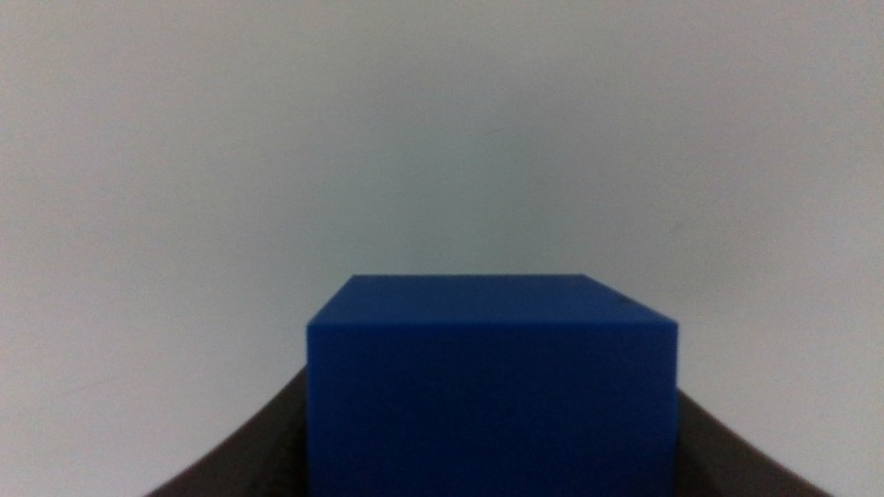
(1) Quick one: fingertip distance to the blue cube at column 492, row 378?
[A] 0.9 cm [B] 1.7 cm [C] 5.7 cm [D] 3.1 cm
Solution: [D]
